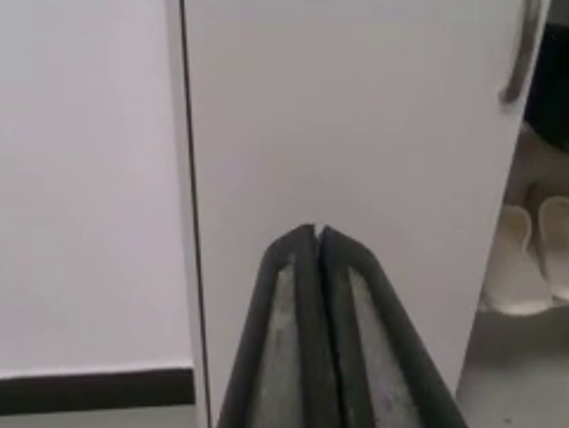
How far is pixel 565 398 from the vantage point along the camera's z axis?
3.049ft

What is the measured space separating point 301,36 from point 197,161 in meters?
0.108

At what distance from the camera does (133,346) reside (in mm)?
999

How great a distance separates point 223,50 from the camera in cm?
48.8

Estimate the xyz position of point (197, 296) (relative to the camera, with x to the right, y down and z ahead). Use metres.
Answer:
(-0.068, 0.064, 0.595)

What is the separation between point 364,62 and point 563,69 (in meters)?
0.261

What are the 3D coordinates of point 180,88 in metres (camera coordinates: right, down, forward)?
(-0.065, -0.077, 0.489)

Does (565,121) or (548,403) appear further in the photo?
(548,403)

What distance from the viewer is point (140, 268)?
0.926 meters

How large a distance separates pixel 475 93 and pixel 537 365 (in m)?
0.538

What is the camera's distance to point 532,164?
91.3 centimetres

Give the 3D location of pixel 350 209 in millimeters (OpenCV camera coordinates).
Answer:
(48, -3, 578)

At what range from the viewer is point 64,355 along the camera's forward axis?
993mm

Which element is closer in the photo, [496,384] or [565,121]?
[565,121]

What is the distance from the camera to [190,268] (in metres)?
0.578

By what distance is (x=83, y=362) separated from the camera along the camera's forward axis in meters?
1.005

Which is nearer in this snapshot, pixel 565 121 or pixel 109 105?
pixel 565 121

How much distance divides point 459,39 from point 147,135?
406 millimetres

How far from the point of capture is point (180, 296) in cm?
95.5

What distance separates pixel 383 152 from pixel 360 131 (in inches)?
1.01

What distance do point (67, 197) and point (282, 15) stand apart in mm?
458
